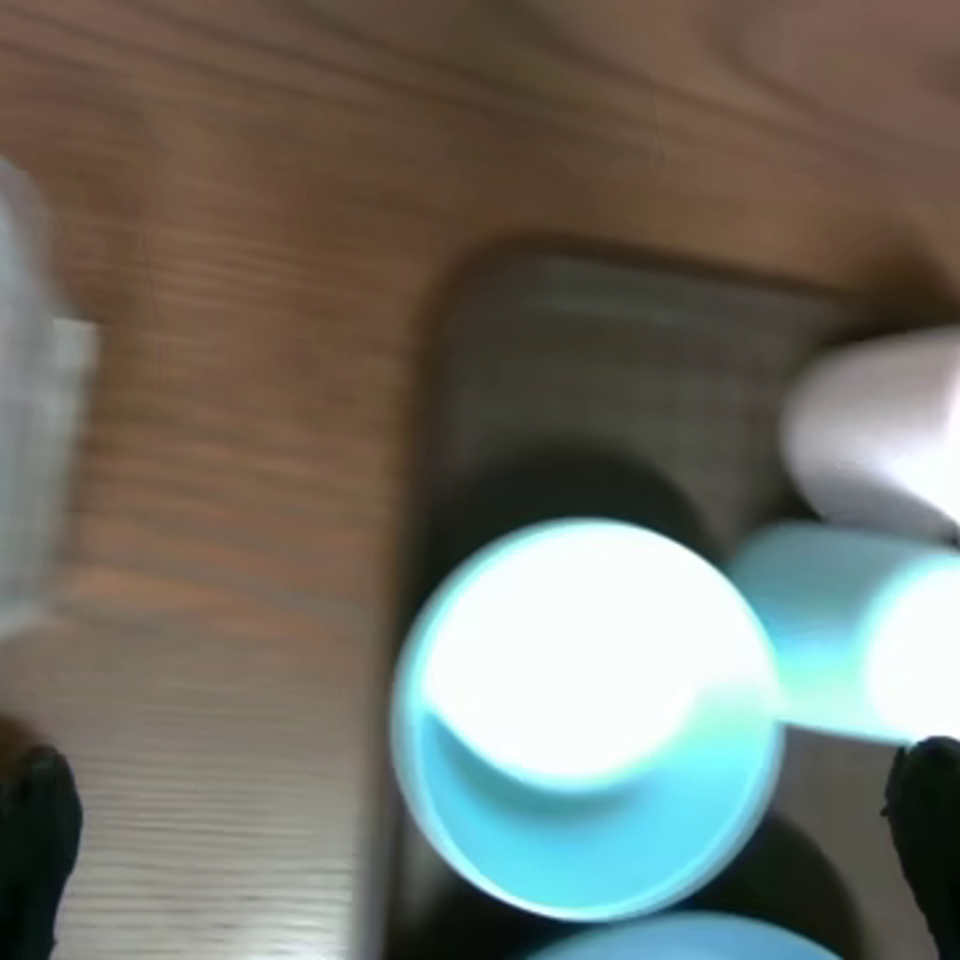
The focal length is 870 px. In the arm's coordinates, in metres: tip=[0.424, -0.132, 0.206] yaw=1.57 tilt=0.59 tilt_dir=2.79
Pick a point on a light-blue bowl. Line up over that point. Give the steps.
Light-blue bowl: at (596, 854)
Where the gripper would land: (346, 631)
Gap right in the image ≈ 0.081 m
Gap up in the image ≈ -0.072 m
Image right, in the arm's axes = (cos(yaw), sin(yaw)) = (cos(1.57), sin(1.57)) = (0.001, 1.000)
Image up, in the arm's axes = (-sin(yaw), cos(yaw)) = (-1.000, 0.001)
Move = gap right * image right + gap up * image up = 0.081 * (0.001, 1.000) + (-0.072) * (-1.000, 0.001) = (0.072, 0.081) m
Goal = tip + move = (0.424, -0.132) + (0.072, 0.081) = (0.496, -0.051) m
Distance to move = sqrt(0.072^2 + 0.081^2) = 0.108 m
Lined up before moving (within 0.02 m)? 0.108 >= 0.02, so no
